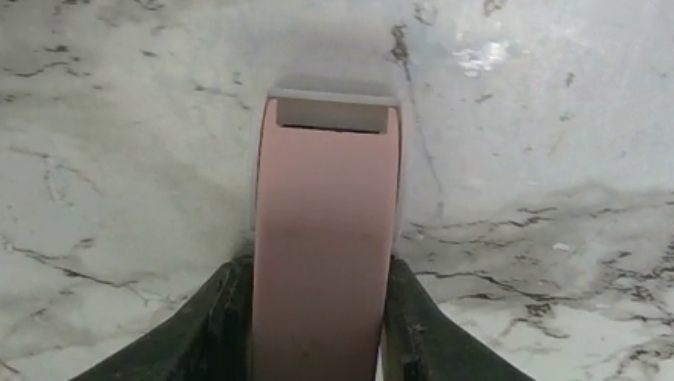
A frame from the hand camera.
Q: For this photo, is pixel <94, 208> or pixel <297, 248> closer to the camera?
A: Pixel <297, 248>, by the look of it.
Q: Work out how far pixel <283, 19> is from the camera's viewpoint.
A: Looks like 12.1 cm.
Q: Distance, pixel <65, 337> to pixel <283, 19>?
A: 9.8 cm
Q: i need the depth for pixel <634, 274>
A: I'd estimate 15.0 cm.
